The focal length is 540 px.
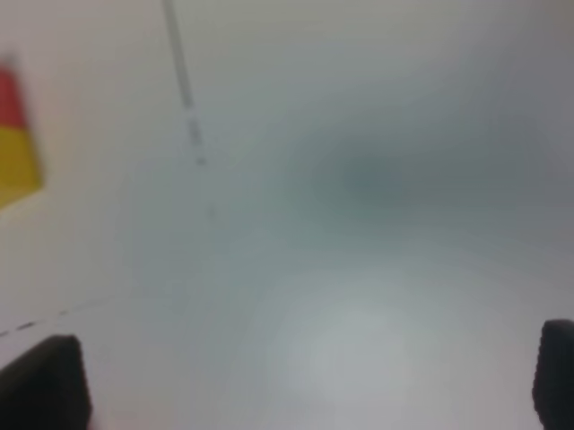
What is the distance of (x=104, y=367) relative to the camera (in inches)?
13.84

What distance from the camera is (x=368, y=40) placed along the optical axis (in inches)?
11.88

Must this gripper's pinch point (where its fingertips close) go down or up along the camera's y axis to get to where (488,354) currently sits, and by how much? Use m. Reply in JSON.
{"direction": "down", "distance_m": 0.040}

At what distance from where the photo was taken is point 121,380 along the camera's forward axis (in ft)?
1.141

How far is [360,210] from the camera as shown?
303 millimetres

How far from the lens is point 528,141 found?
0.278 metres

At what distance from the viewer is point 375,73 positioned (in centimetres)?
30.0

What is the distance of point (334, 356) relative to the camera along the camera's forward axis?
307 mm

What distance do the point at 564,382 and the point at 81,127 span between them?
1.070 feet

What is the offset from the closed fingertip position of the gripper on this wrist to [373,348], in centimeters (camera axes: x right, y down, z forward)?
(4.4, 4.2, 18.1)

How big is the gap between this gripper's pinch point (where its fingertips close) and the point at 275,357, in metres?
0.204

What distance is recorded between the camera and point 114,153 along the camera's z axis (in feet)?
1.147

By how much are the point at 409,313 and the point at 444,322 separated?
0.018 metres

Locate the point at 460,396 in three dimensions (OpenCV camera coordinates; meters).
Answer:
(0.092, 0.094, 0.287)

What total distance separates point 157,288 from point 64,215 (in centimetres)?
8.3

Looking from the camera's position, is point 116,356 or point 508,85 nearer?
point 508,85

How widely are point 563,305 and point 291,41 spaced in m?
0.204

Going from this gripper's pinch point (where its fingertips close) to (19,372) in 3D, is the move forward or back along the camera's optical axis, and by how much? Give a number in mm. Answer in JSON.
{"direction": "back", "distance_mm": 21}

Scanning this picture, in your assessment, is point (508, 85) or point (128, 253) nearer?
point (508, 85)

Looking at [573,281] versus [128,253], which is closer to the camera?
[573,281]

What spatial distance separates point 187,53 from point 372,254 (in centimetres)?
16.7

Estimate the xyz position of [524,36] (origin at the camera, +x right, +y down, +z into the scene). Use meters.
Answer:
(0.122, -0.093, 0.278)

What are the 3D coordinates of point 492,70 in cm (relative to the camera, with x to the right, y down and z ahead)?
(10.8, -7.7, 28.3)

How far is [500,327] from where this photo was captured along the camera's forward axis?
0.924 feet

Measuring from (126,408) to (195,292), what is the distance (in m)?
0.089
